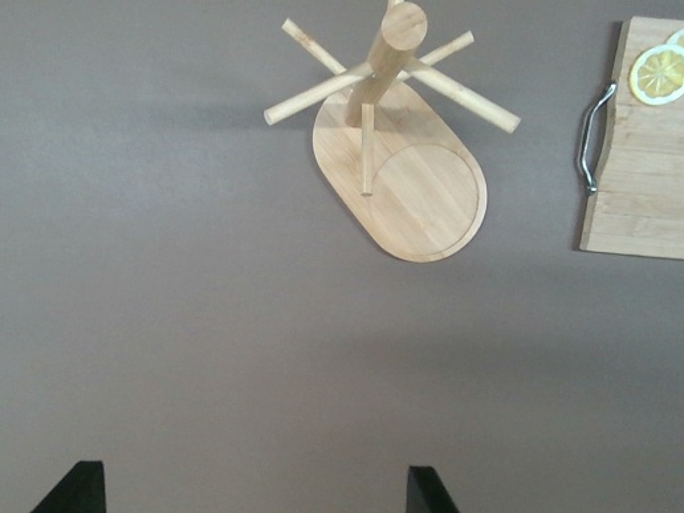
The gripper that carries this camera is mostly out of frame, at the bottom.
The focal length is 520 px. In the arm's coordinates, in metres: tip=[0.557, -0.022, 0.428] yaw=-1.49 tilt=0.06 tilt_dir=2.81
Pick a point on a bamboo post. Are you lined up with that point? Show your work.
Bamboo post: pixel (400, 35)
Spot straight below the gripper: (289, 300)
Gap right in the picture: about 0.071 m
Gap up in the picture: about 0.186 m
Picture right, in the arm's axes = (cos(yaw), sin(yaw)) = (cos(-1.49), sin(-1.49)) = (0.081, -0.997)
Picture up, in the arm's axes = (-sin(yaw), cos(yaw)) = (0.997, 0.081)
Move = gap right * picture right + gap up * picture up = 0.071 * (0.081, -0.997) + 0.186 * (0.997, 0.081) = (0.191, -0.056) m
New position = tip + move = (0.557, -0.022) + (0.191, -0.056) = (0.748, -0.078) m
Length of the move = sqrt(0.191^2 + (-0.056)^2) = 0.199 m
Lined up (within 0.02 m)? 0.199 >= 0.02, so no
